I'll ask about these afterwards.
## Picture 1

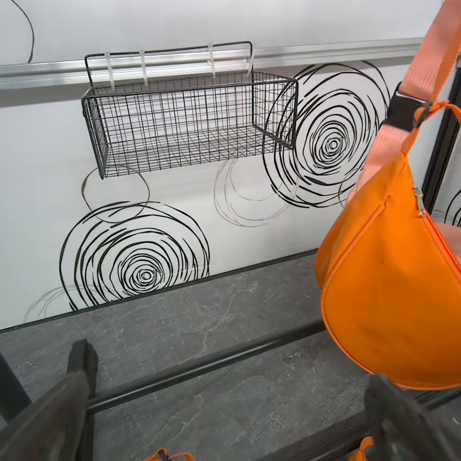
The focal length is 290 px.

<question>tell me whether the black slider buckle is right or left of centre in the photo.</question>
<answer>Right</answer>
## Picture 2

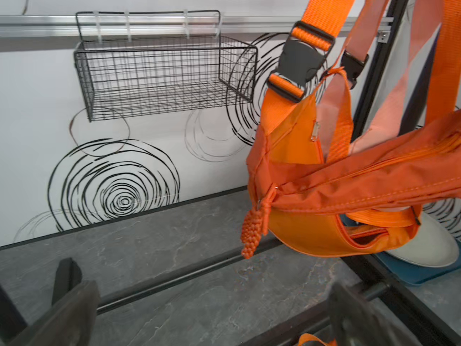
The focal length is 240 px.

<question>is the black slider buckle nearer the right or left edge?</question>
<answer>Right</answer>
